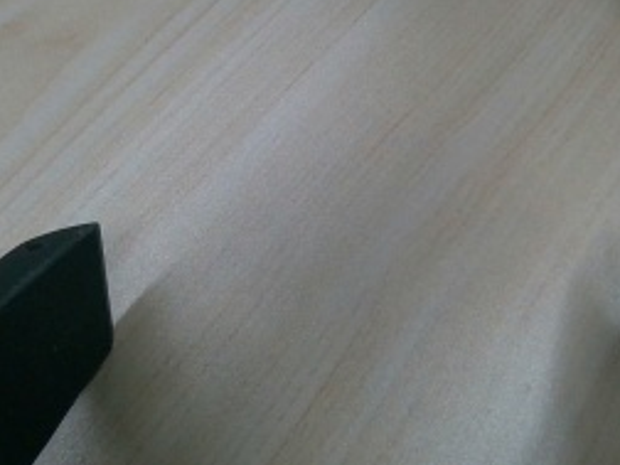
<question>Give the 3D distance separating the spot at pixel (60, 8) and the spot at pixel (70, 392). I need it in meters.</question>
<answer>about 0.105m</answer>
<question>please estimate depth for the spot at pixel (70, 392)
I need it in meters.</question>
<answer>about 0.074m</answer>
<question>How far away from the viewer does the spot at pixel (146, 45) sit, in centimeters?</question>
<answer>about 13.0cm</answer>
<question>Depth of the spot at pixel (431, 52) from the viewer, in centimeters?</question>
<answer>about 12.7cm</answer>
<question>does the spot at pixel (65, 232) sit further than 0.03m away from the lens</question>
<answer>yes</answer>
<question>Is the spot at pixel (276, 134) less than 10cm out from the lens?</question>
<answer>no</answer>
